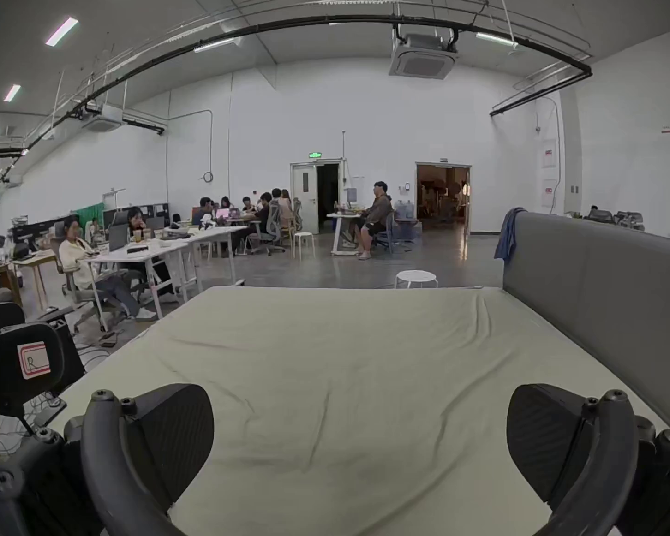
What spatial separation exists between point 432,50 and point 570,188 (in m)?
5.74

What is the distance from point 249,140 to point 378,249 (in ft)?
16.75

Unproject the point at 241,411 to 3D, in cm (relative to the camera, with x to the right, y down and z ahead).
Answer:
(-27.9, 41.6, 66.8)

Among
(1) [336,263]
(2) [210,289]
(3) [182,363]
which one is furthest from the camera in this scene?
(1) [336,263]

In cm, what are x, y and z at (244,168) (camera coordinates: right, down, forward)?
(-275.3, -294.0, 720.2)

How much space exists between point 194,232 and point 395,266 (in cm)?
294.1

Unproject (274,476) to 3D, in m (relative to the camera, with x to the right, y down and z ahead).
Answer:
(-0.148, 0.469, 0.465)

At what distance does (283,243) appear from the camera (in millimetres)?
5642

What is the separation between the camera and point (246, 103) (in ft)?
21.82

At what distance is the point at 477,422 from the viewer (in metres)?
0.56

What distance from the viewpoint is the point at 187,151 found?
7203 millimetres

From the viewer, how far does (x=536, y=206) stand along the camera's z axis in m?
6.54

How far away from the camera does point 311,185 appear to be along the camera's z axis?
23.811ft

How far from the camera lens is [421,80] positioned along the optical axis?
5.96m

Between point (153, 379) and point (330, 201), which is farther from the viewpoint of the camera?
point (330, 201)

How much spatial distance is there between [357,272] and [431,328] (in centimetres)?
282.6

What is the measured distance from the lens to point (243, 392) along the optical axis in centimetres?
74.8

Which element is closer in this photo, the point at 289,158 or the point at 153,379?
the point at 153,379

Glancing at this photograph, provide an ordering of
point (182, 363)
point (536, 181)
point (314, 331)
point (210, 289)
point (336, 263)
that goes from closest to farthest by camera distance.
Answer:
1. point (182, 363)
2. point (314, 331)
3. point (210, 289)
4. point (336, 263)
5. point (536, 181)

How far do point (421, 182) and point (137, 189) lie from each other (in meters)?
9.92

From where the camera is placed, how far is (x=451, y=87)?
5.89 m

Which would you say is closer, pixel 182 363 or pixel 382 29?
pixel 182 363

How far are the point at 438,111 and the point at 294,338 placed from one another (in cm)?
760.0
